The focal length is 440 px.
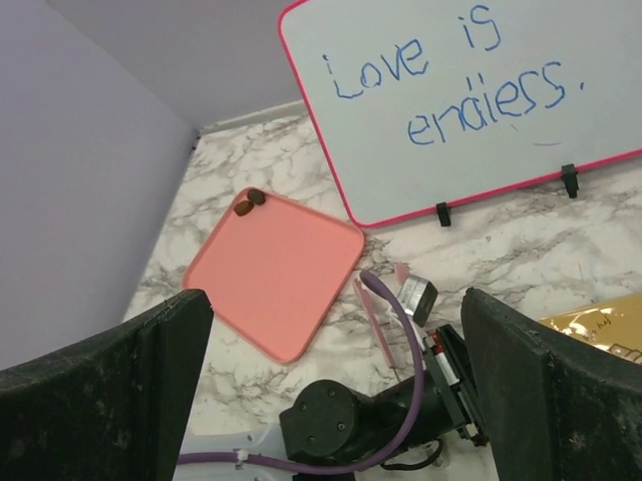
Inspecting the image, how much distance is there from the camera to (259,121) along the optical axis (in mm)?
910

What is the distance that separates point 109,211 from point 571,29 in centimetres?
82.0

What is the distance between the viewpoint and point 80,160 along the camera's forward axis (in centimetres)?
83.2

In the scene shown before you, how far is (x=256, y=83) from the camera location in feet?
2.835

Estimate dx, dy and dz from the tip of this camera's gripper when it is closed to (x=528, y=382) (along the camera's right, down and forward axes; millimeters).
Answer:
(40, 11, -59)

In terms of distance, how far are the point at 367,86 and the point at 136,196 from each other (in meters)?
0.593

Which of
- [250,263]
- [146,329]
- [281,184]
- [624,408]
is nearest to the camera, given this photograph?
[624,408]

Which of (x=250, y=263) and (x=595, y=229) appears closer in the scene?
(x=595, y=229)

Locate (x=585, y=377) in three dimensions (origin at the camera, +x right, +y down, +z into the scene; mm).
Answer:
(45, 23, 71)

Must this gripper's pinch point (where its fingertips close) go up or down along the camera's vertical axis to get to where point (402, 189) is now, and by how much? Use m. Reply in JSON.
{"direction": "up", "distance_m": 0.086}

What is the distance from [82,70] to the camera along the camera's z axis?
2.764ft

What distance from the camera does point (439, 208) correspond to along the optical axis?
542 millimetres

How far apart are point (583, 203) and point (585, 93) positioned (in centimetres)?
12.3

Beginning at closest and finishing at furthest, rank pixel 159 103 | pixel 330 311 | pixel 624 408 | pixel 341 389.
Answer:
pixel 624 408 → pixel 341 389 → pixel 330 311 → pixel 159 103

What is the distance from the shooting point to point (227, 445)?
0.357m

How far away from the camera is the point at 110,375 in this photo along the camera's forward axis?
9.1cm

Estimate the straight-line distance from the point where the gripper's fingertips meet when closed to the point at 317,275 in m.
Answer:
0.487

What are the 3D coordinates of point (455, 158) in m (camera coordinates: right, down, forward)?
(0.166, -0.100, 0.526)

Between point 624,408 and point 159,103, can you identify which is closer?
point 624,408

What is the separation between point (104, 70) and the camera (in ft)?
2.885

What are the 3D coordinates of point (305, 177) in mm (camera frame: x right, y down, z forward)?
(-25, -107, 751)

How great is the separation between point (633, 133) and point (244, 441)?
1.633 ft

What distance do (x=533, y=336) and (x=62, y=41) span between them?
96.5cm

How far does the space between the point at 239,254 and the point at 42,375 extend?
671 mm

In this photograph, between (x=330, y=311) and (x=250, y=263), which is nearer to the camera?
(x=330, y=311)

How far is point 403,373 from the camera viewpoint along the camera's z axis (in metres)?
0.505

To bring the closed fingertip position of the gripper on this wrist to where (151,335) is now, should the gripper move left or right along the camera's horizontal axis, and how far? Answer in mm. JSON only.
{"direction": "left", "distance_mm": 46}
